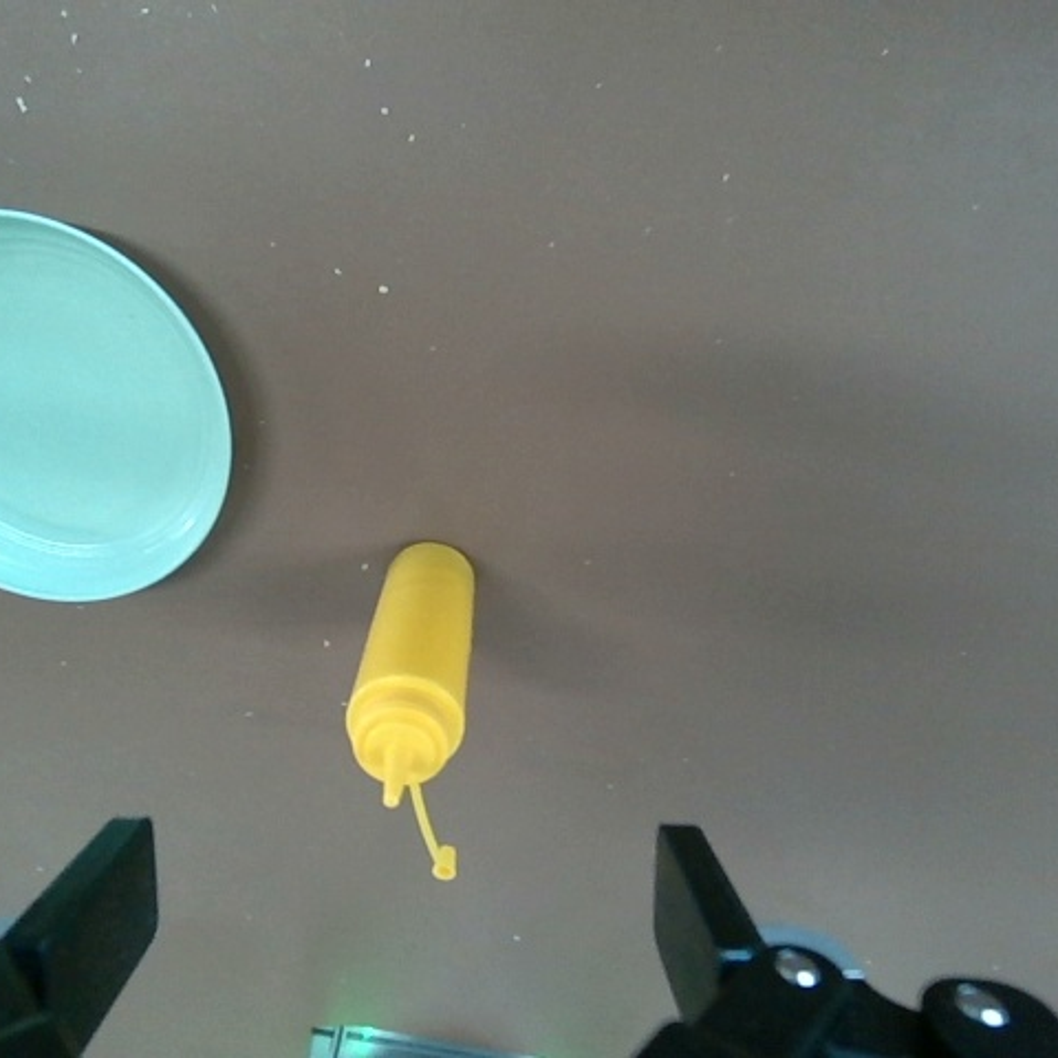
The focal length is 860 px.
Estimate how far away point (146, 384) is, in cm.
43.0
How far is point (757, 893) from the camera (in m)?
0.557
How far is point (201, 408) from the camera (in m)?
0.429
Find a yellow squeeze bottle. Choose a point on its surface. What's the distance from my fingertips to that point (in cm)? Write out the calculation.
Where the fingertips would meet: at (414, 843), depth ≈ 16.4 cm
Yellow squeeze bottle: at (408, 693), depth ≈ 33.6 cm
Ahead = object depth - fingertip depth = 33.6 - 16.4 = 17.2 cm
Right of the fingertips ≈ -1.4 cm
Down from the fingertips ≈ 0.3 cm
Straight-line distance = √(ahead² + right² + down²) = √(17.2² + (-1.4)² + 0.3²) = 17.3 cm
